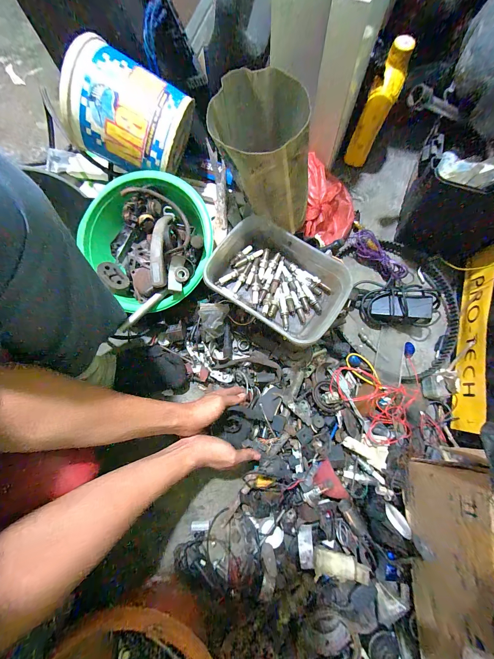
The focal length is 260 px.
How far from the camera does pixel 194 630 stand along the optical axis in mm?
437

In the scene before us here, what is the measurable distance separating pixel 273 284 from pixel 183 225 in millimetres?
226

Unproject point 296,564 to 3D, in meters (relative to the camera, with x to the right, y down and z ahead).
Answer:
(0.084, 0.401, 0.438)

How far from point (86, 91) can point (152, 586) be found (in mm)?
864

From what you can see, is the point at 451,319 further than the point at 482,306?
Yes

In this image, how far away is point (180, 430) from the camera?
0.42 m

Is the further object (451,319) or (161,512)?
(451,319)

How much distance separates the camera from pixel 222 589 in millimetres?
449

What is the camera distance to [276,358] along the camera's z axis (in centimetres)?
53.1

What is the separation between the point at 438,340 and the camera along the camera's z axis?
0.56 m

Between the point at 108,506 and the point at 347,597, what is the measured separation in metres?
0.38

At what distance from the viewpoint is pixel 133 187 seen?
49.2 cm

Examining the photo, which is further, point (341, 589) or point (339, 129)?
point (339, 129)

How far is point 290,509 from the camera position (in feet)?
1.52

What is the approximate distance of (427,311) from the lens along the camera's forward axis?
20.89 inches

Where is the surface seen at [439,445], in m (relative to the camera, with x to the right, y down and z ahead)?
(0.373, 0.225, 0.498)

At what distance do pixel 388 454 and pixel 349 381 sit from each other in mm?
144

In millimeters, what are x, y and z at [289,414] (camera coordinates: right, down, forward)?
(82, 165, 499)

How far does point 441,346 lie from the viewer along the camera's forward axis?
55.7cm

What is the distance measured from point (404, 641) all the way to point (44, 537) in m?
0.60

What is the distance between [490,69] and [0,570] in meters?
0.92
